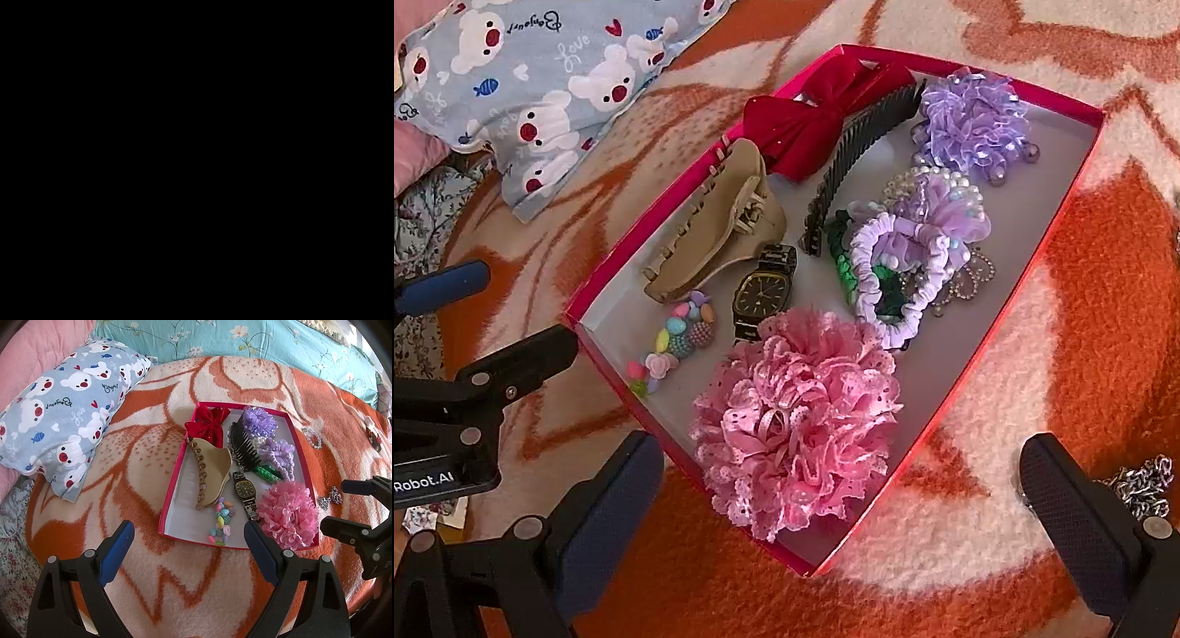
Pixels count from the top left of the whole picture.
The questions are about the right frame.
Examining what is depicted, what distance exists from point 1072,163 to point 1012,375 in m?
0.133

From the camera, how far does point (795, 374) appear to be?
0.159m

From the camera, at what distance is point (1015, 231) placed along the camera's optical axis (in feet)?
0.661

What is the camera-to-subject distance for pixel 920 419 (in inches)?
6.97

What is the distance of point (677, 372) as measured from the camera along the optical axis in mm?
232

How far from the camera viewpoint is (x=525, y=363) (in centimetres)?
14.0

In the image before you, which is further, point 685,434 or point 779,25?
point 779,25

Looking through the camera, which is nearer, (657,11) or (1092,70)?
(1092,70)

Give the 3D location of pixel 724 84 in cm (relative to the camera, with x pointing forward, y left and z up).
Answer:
(37.2, 6.4, 22.1)

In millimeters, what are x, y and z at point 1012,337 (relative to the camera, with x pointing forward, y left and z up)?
(184, -104, -9)

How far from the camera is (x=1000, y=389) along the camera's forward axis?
0.580 feet

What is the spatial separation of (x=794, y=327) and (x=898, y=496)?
0.083 meters

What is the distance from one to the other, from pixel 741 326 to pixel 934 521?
0.427ft

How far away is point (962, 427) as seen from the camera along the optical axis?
174 mm

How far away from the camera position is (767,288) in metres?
0.226

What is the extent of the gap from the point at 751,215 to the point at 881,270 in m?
0.082

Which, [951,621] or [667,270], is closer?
[951,621]
